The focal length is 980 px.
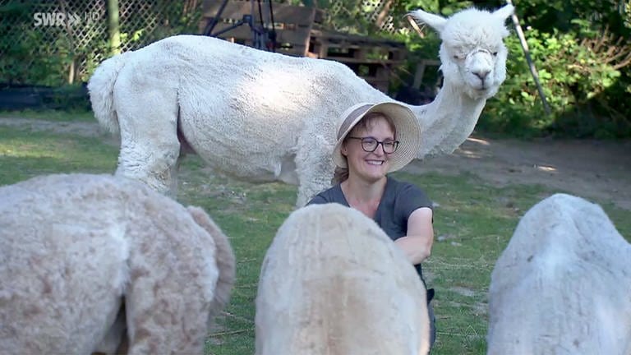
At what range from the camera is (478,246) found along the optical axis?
7359 mm

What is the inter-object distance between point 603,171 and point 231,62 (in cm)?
664

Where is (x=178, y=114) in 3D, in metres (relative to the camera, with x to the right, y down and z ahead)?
(-0.80, -0.37, 5.72)

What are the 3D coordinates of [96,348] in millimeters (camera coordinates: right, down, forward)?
(-655, 513, 2943)

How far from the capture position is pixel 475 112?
18.6 ft

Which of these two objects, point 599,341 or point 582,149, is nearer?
point 599,341

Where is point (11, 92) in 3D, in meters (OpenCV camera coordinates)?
(-4.24, -1.18, 13.70)

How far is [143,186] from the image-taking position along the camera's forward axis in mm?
3072

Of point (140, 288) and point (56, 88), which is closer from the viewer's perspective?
point (140, 288)

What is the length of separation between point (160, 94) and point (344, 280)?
3.19m

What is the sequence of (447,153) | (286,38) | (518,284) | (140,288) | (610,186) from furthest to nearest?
(286,38), (610,186), (447,153), (518,284), (140,288)

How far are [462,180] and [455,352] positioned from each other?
5.52 meters

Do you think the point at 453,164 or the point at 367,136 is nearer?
the point at 367,136

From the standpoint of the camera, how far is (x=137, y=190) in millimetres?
3004

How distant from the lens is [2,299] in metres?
2.72

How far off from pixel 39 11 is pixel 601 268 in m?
12.6

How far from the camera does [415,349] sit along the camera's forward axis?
2775mm

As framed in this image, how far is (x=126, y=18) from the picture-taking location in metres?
14.8

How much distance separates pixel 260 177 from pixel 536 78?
23.2ft

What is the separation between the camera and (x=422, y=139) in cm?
562

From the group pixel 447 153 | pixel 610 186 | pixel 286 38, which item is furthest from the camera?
pixel 286 38

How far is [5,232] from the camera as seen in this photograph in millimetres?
2811

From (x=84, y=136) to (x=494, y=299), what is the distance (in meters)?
9.02
